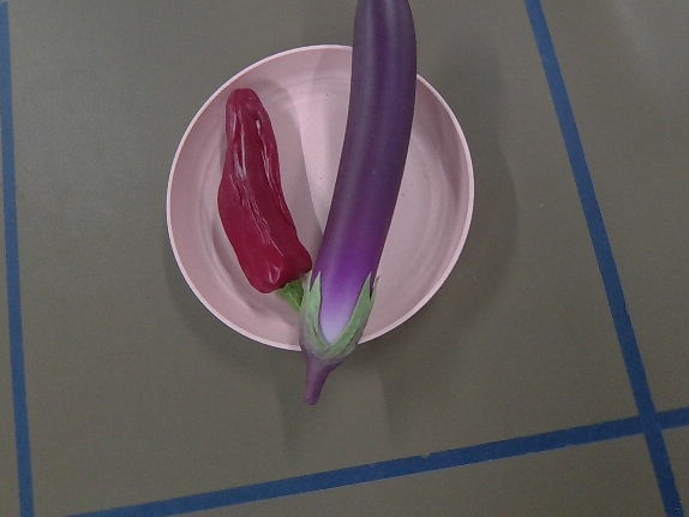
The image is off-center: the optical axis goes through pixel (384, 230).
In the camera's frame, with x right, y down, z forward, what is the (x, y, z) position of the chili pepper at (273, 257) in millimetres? (-67, 16, 337)
